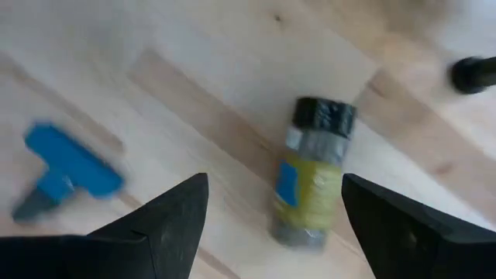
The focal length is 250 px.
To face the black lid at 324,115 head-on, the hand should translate 3.9 centimetres right and 1.1 centimetres up.
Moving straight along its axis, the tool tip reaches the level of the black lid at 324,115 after 7.5 centimetres.
